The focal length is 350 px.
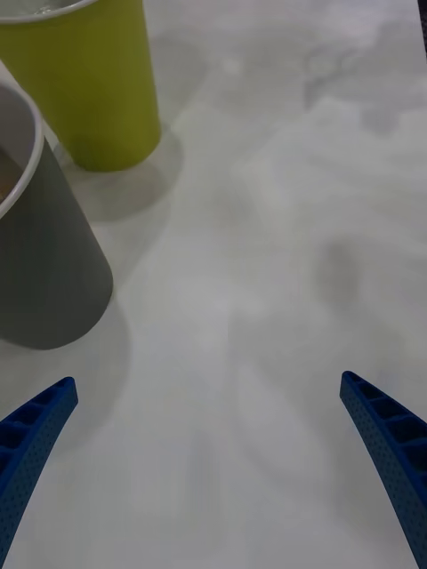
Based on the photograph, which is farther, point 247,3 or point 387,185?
point 247,3

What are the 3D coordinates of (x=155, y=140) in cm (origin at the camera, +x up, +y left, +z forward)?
(23.0, 9.0, 54.7)

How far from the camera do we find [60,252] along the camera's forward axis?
1.023 ft

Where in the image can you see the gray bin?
(49, 276)

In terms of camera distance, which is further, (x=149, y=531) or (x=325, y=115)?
(x=325, y=115)

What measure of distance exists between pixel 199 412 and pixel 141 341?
10.7 cm

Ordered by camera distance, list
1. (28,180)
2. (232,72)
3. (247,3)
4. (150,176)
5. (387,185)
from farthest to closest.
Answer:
(247,3)
(232,72)
(150,176)
(387,185)
(28,180)

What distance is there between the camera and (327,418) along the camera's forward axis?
36.4 cm

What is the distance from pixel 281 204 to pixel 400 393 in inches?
10.96

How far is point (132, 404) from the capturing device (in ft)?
1.270

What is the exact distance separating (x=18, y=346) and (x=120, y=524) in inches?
9.31

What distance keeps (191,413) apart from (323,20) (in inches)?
29.50

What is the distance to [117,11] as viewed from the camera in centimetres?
36.3

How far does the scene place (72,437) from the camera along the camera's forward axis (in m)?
0.378

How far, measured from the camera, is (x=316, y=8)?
2.245 feet

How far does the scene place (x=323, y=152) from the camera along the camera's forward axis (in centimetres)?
52.3

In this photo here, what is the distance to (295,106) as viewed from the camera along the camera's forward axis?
570 mm

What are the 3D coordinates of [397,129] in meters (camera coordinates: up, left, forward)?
(0.240, -0.283, 0.529)
